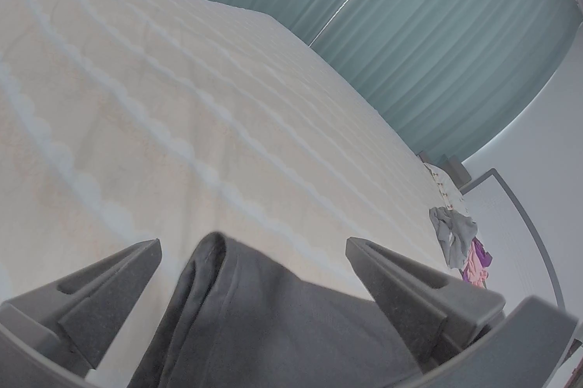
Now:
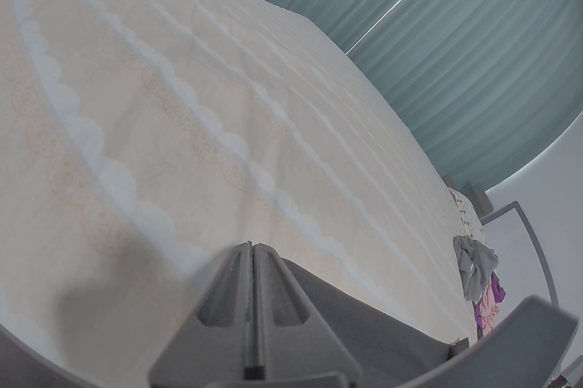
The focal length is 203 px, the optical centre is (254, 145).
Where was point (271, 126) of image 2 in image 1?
[217, 128]
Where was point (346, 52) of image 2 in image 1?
[310, 43]
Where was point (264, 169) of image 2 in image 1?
[208, 165]
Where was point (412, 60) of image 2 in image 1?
[376, 45]
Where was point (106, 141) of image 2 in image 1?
[75, 158]
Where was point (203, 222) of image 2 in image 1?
[155, 212]
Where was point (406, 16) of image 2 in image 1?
[366, 3]
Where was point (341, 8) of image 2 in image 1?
[302, 1]
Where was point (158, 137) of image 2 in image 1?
[116, 149]
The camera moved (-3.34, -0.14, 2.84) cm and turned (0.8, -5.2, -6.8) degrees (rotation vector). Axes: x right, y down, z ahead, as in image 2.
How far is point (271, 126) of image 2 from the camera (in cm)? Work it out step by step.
In image 1: (217, 128)
Lens distortion: small
With the camera's turn undone = (217, 128) rotated by (-0.8, 5.2, 6.8) degrees = (238, 128)
Parallax in x = 238 − 271 = -33 px
Pixels from centre = 238 − 254 = -16 px
Depth = (focal length × move right − pixels from centre × move ahead) ÷ parallax = (203 × (-3.34) − (-16) × 2.84) ÷ (-33) = (-678.02 − (-45.44)) ÷ (-33) = -632.58 ÷ (-33) = 19.2 cm
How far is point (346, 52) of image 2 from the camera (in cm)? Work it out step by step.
In image 1: (310, 43)
Lens distortion: too large to triangulate
Depth by eye ≈ 131.6 cm
